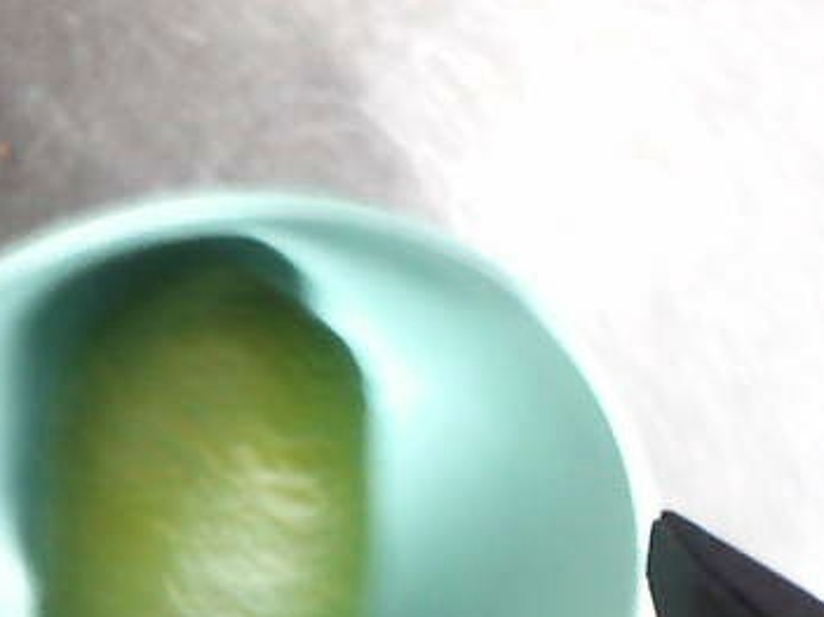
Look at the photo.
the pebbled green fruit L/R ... Left.
